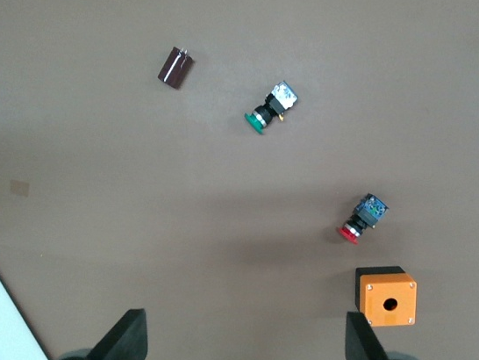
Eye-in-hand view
- Tell me the sideways distance I'd have to cover to line up with the orange box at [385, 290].
- right 0.184m
- Would the gripper still be short of the orange box after advancing 0.6m in the direction it points? Reply YES or NO.
- NO
